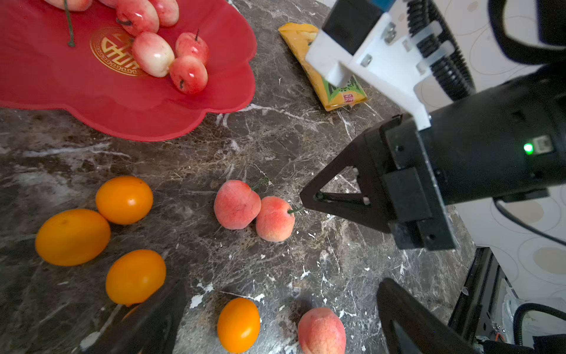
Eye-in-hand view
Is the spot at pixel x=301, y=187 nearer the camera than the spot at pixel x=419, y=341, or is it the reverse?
spot at pixel x=419, y=341
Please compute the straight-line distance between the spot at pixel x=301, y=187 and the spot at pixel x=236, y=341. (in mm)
166
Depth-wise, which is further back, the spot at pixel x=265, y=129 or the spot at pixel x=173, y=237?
spot at pixel x=265, y=129
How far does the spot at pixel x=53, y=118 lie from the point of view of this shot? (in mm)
157
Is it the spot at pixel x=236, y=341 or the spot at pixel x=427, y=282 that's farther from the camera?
spot at pixel x=427, y=282
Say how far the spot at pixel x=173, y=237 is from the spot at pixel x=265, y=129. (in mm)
164
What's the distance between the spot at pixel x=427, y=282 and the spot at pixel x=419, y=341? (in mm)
348
